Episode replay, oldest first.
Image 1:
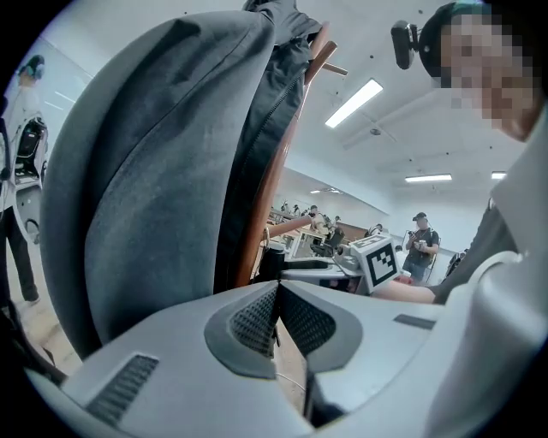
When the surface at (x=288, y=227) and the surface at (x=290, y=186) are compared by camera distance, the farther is the surface at (x=290, y=186).
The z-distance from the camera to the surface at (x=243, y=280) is 19 centimetres.
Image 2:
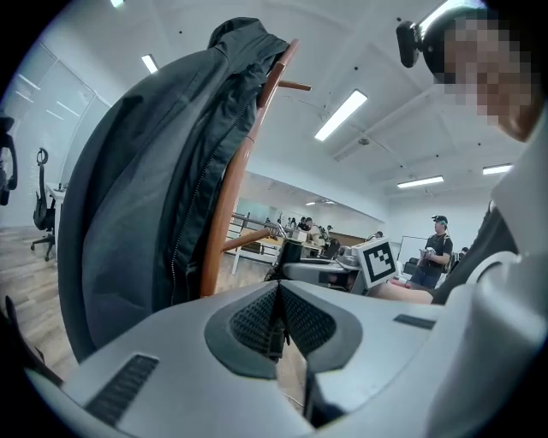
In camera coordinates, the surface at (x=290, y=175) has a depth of 340 centimetres.
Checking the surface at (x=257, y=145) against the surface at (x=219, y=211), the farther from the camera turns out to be the surface at (x=257, y=145).
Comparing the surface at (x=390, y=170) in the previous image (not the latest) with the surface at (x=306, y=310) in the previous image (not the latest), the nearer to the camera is the surface at (x=306, y=310) in the previous image (not the latest).
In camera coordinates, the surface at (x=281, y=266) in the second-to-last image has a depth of 20 centimetres.
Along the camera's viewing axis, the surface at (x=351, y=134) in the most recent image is 243 centimetres out.
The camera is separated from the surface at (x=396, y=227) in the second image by 349 centimetres.
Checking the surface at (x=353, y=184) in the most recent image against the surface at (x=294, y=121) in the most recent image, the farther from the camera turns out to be the surface at (x=353, y=184) in the most recent image.
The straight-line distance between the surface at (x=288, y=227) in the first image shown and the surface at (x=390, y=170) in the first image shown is 485 centimetres.
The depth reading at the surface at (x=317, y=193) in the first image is 419 centimetres.
